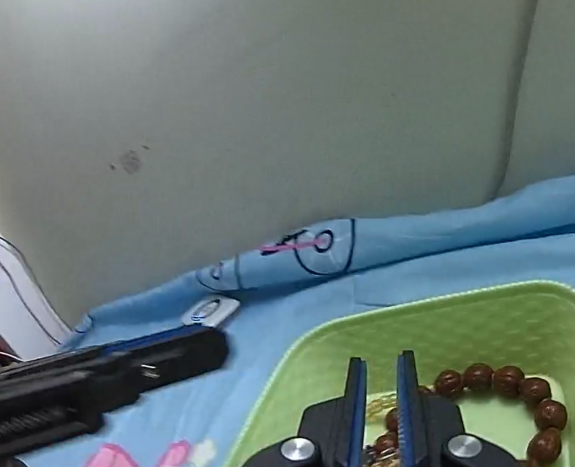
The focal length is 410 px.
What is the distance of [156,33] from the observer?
0.362 m

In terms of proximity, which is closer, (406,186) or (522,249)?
(522,249)

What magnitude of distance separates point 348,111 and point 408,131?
0.173 ft

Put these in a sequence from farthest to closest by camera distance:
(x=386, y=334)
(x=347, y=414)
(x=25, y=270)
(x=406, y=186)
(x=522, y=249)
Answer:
1. (x=25, y=270)
2. (x=406, y=186)
3. (x=522, y=249)
4. (x=386, y=334)
5. (x=347, y=414)

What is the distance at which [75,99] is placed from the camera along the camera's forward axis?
1.502 ft

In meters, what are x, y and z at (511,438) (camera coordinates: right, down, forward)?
(0.102, 0.097, 0.155)

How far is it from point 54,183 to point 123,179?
177 mm

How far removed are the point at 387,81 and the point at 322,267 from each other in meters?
0.173

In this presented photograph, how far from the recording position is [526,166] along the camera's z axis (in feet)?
0.924

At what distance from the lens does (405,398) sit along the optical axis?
9.1 cm

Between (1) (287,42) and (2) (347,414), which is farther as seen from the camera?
(1) (287,42)

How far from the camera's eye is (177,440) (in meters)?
0.314

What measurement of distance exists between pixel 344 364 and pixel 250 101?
0.243 meters

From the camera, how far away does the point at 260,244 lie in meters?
0.455

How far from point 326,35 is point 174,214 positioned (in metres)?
0.281

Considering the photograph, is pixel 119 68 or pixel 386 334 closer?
pixel 386 334

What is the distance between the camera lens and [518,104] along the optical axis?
10.32 inches

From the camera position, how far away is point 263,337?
0.377 metres

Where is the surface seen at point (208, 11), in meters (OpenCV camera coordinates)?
(-0.080, -0.197, 0.330)

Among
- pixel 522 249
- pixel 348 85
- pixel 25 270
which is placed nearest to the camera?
pixel 522 249

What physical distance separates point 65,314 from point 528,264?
2.983 feet

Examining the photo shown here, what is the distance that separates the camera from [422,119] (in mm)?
306

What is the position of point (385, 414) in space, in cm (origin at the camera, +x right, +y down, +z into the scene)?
(4.9, 9.6, 19.9)
